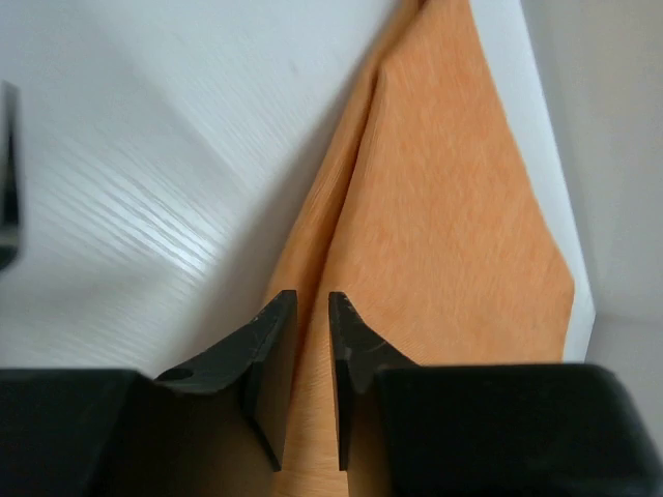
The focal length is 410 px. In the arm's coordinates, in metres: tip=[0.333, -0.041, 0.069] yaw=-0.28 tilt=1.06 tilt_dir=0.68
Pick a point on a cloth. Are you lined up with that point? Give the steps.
Cloth: at (420, 223)
Where the gripper would land, going straight down: (228, 280)
Offset right in the image ≈ 0.151 m
Offset up in the image ≈ 0.025 m
Image right, in the arm's axes = (cos(yaw), sin(yaw)) = (cos(-0.28), sin(-0.28)) = (0.961, -0.276)
Image up, in the arm's axes = (-sin(yaw), cos(yaw)) = (0.276, 0.961)
Move = offset right × image right + offset up × image up = 0.151 × (0.961, -0.276) + 0.025 × (0.276, 0.961) = (0.152, -0.018) m
New position = tip + move = (0.333, -0.041) + (0.152, -0.018) = (0.485, -0.059) m
Distance to move = √(0.152² + (-0.018)²) = 0.153 m
Lined up (within 0.02 m)? 0.153 ≥ 0.02, so no
